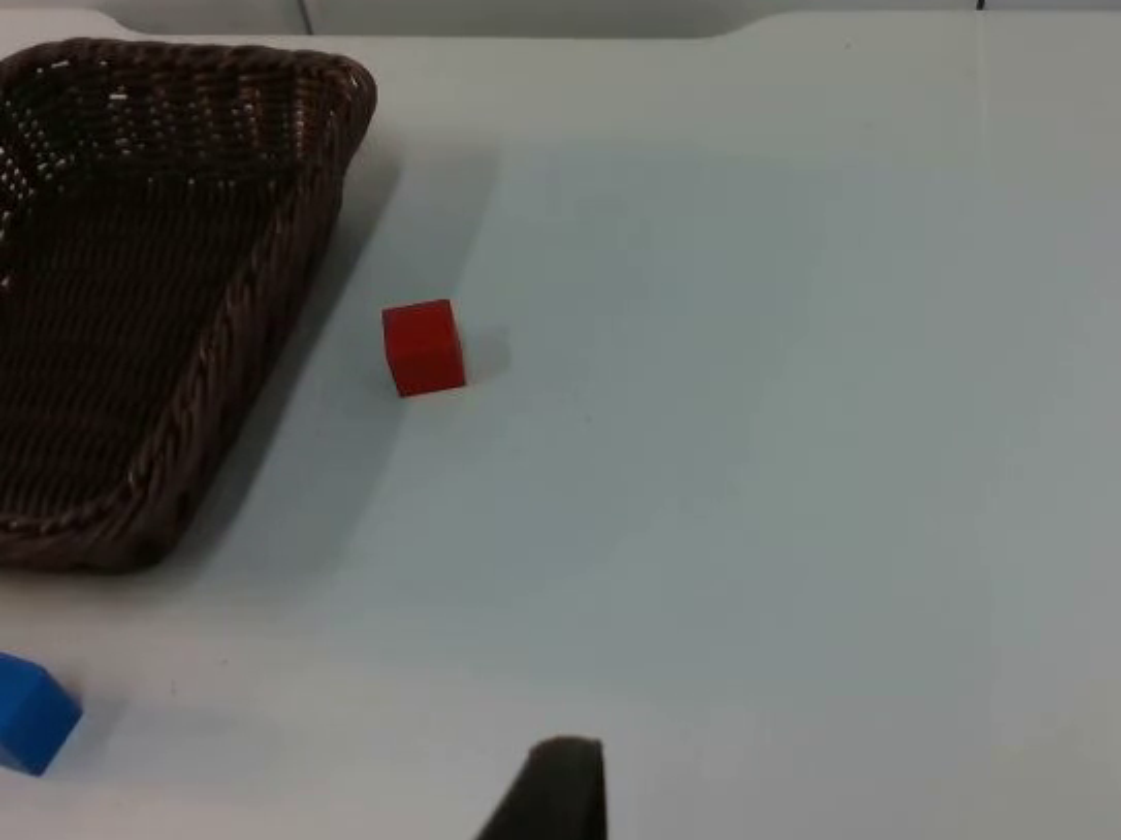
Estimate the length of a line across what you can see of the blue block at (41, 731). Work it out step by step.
Physical size ≈ 3.7 cm
Endpoints: (41, 669), (41, 772)
Apparent size = 772 - 669 = 103 px
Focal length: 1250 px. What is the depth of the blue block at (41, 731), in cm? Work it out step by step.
Distance = focal length × physical size / apparent size = 1250 × 3.7 / 103 = 44.9 cm
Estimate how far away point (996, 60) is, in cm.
70.7
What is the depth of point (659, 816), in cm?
42.1
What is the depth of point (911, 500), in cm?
50.3
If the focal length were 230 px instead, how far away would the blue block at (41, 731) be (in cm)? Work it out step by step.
Distance = focal length × physical size / apparent size = 230 × 3.7 / 103 = 8.3 cm
